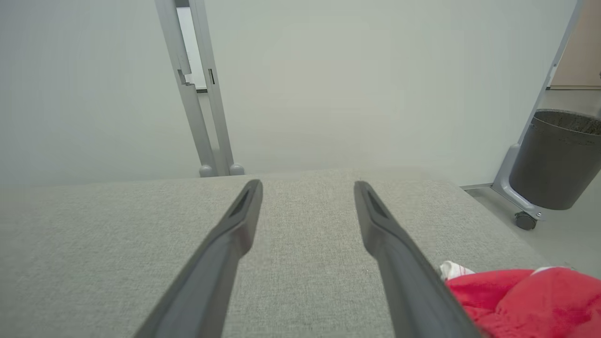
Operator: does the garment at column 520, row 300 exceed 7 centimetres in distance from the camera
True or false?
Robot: True.
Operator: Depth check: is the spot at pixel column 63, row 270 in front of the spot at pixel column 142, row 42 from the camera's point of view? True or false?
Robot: True.
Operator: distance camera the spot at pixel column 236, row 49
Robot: About 54.3 centimetres.
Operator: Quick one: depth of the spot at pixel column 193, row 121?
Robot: About 62.7 centimetres.
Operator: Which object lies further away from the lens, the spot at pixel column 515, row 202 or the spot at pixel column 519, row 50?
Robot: The spot at pixel column 515, row 202.
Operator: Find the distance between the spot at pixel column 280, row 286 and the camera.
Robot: About 21.0 centimetres.
